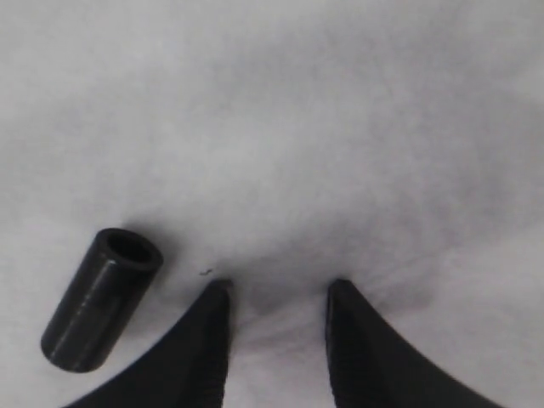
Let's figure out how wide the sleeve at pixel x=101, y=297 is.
1.6 centimeters
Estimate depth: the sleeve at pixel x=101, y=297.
9.7 centimeters
